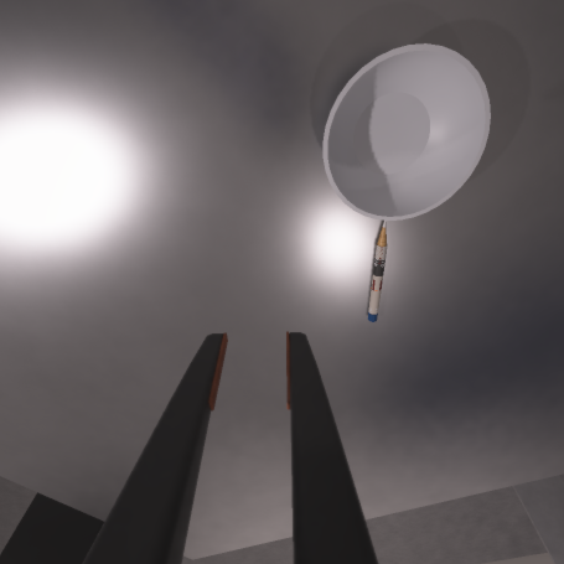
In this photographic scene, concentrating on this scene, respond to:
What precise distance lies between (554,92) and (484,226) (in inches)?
3.91

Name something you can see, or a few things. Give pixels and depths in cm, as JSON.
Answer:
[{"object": "bowl", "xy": [407, 132], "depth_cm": 21.7}, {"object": "pen", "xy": [378, 275], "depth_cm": 28.0}]

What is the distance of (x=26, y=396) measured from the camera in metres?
0.405

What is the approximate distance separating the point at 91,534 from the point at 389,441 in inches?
72.39

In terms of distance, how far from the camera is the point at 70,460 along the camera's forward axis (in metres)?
0.494

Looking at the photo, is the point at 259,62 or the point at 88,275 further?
the point at 88,275

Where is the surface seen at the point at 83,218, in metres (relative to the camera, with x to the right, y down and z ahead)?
(-0.164, -0.053, 0.266)

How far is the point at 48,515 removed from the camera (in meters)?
1.872

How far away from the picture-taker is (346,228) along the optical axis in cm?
26.5

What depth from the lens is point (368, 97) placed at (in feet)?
0.666

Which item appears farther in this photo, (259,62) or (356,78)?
(259,62)

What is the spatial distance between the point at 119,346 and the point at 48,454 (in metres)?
0.283

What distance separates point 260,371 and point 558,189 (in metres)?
0.327

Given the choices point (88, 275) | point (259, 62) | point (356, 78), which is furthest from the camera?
point (88, 275)

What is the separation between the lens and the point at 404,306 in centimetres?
31.1

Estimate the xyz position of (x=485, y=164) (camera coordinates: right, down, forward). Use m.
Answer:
(0.155, -0.089, 0.231)

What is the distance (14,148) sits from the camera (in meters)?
0.236

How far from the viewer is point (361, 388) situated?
1.261 ft
